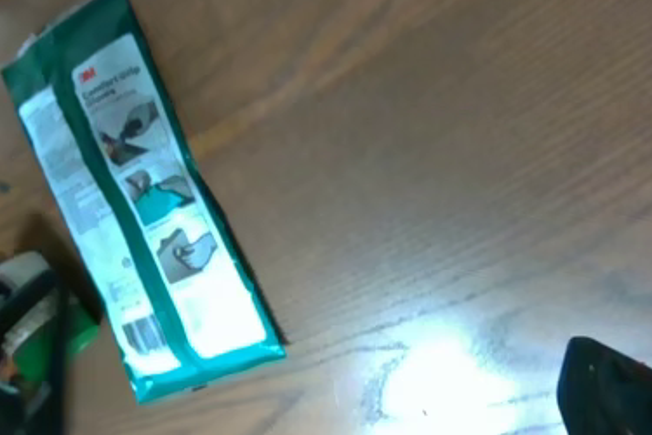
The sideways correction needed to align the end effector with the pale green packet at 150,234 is 8.3 cm left.
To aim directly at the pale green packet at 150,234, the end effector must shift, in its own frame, down.
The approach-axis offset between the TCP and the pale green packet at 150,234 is 29.9 cm.
